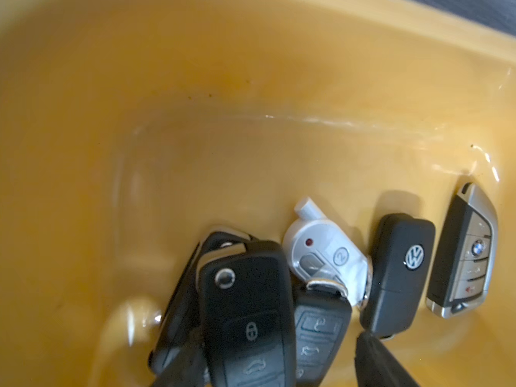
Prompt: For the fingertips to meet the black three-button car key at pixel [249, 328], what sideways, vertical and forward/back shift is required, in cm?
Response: left: 1.0, then up: 1.3, then back: 0.1

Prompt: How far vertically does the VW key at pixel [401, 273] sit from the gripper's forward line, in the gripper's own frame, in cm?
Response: up: 0.3

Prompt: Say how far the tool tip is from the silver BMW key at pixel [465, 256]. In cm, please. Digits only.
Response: 12.4

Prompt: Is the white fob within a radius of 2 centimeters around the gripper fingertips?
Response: No

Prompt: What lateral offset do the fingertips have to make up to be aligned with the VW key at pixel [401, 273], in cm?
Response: right: 6.2

